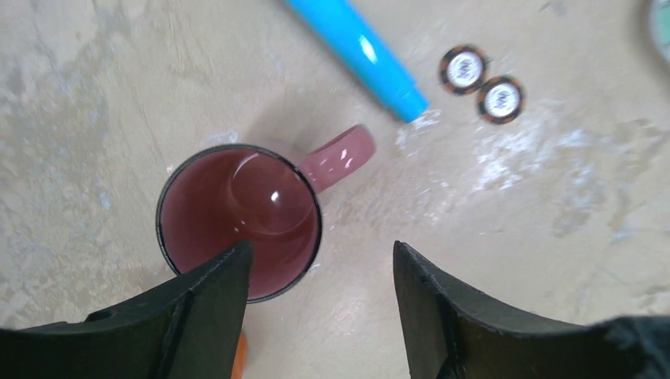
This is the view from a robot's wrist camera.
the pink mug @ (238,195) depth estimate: 28.4cm
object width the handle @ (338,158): 2.0cm
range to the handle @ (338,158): 18.3cm
